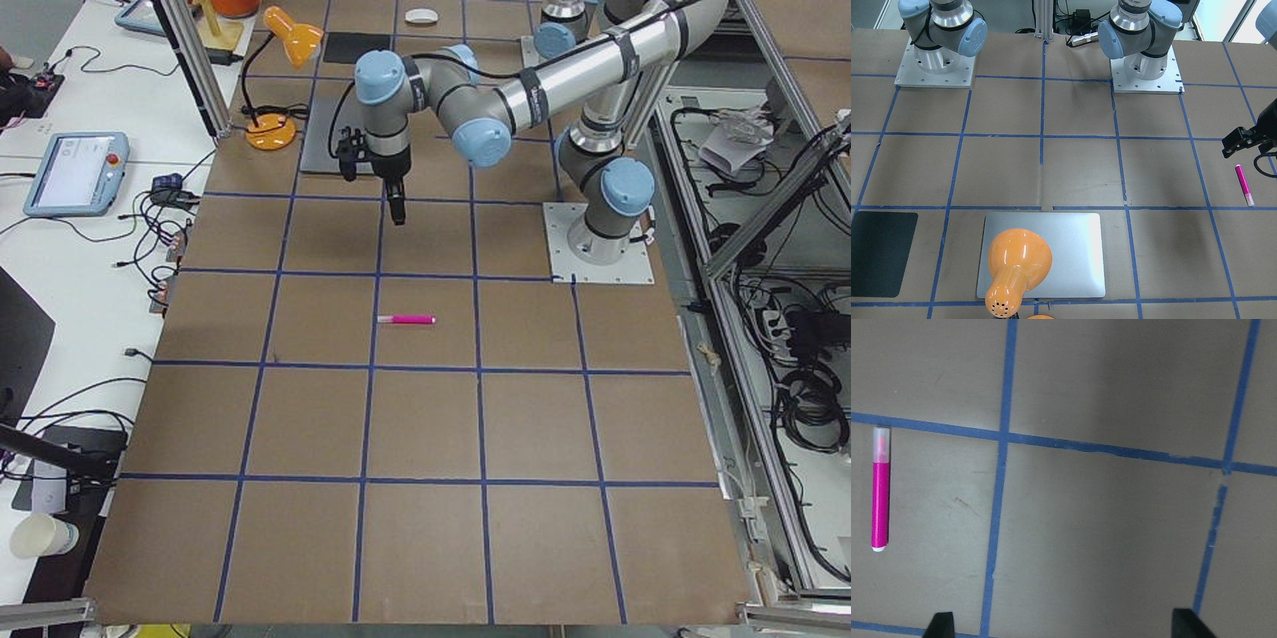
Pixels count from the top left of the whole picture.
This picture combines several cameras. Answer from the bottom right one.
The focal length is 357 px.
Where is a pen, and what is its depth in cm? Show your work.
Position in the image: (879, 496)
Endpoints: (879, 551), (882, 427)
Size in the image = √((882 - 879)² + (551 - 427)²) = 124 px
Real size ≈ 13.6 cm
Depth = focal length × real size / size in the image = 357 × 13.6 / 124 = 39.2 cm
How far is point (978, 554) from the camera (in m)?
0.405
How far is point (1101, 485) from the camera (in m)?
0.389
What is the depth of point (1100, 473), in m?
0.386
